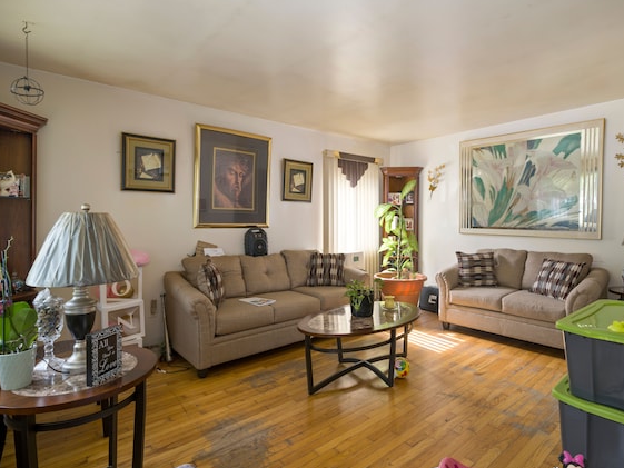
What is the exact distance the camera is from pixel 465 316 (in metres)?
4.14

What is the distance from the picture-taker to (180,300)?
127 inches

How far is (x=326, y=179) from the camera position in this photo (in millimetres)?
5127

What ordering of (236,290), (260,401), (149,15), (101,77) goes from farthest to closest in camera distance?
1. (236,290)
2. (101,77)
3. (260,401)
4. (149,15)

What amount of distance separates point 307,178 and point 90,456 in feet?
12.0

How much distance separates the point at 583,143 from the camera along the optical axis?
13.1ft

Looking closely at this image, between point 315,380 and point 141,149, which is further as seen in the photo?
point 141,149

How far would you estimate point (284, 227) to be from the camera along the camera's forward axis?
4.77m

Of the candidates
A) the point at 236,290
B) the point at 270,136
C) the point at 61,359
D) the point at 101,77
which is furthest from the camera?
the point at 270,136

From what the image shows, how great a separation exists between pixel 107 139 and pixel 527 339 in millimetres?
4469

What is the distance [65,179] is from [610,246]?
17.6 ft

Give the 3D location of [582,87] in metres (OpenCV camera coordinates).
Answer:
(2.51, -1.36, 3.35)

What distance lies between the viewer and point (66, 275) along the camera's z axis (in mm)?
1404

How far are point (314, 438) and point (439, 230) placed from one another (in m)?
3.92

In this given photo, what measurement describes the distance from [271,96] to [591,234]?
372 cm

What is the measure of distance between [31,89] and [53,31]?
0.79 metres

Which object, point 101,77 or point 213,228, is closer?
point 101,77

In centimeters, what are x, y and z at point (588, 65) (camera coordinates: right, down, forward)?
(218, -133, 285)

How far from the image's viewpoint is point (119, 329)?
160 centimetres

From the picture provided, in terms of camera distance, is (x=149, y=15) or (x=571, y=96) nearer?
(x=149, y=15)

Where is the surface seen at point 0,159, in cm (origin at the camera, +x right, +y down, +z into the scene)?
(-238, -57, 288)

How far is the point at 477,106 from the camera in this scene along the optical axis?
393 centimetres

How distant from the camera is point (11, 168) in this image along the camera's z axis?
2933mm
